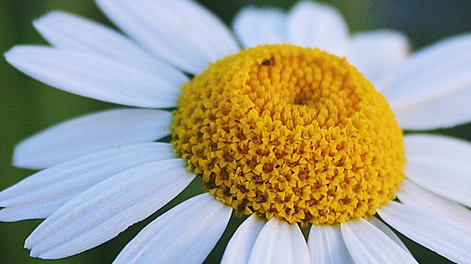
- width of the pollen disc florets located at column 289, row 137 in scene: 1.5 cm
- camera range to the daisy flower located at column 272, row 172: 8.5 cm
